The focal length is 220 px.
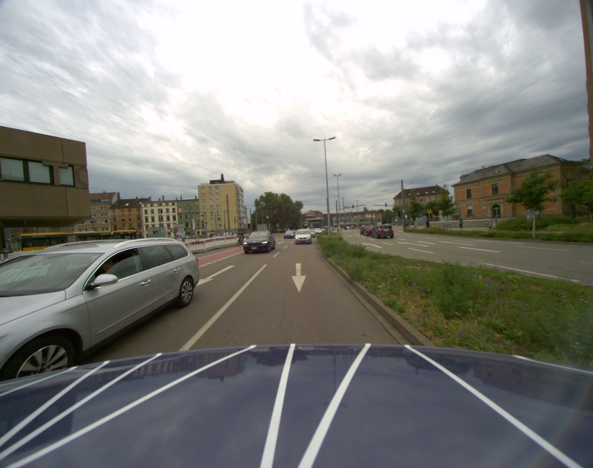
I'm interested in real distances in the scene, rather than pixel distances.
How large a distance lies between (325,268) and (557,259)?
9.63 metres

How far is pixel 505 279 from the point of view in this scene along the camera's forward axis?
6.47m

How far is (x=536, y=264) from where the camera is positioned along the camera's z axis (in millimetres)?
8654

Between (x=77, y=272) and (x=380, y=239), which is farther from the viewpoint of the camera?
(x=380, y=239)

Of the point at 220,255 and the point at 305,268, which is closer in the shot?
the point at 305,268

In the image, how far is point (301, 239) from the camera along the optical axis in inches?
970

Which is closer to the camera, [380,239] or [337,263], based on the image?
[337,263]

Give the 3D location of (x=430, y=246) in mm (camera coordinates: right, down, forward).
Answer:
(9878, 935, 16671)

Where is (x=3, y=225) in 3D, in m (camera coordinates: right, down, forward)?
(-17.95, -0.51, 13.31)

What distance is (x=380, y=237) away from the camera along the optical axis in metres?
29.4

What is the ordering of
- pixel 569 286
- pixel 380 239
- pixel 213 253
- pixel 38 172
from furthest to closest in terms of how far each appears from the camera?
pixel 380 239, pixel 213 253, pixel 38 172, pixel 569 286

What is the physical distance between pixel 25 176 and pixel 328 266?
16.9 metres

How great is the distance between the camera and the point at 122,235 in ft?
117

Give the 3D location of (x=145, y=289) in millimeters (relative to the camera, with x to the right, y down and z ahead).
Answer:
(-2411, 890, 3503)

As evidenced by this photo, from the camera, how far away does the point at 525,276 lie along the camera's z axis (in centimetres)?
684

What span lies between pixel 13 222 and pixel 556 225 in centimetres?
4271

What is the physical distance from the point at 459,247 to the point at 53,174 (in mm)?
25779

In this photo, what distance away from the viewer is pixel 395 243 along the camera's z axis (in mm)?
19883

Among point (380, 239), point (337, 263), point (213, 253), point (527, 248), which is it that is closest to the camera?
point (337, 263)

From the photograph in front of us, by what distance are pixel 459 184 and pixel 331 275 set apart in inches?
2665

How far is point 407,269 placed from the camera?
8029 millimetres

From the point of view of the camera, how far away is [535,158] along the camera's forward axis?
4760 centimetres

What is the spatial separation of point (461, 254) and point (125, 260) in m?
14.5
